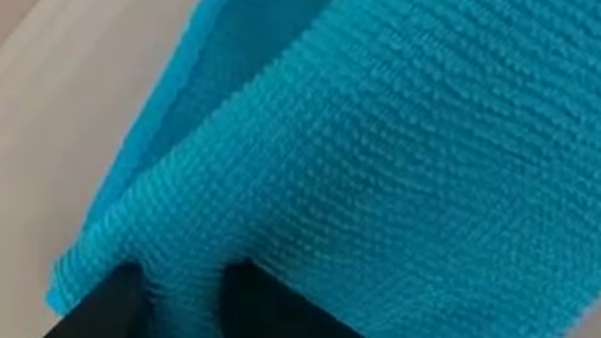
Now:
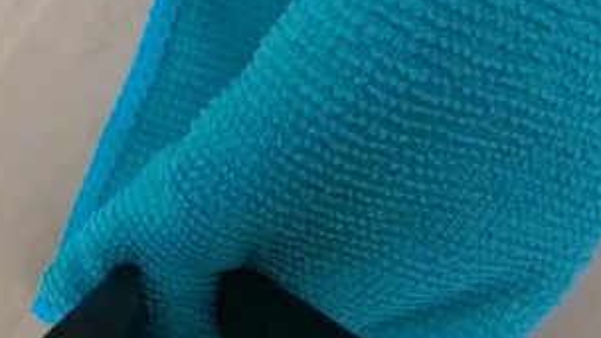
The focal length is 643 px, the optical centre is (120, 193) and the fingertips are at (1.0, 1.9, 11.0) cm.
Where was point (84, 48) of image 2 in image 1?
[131, 75]
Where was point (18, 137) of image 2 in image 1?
[64, 159]
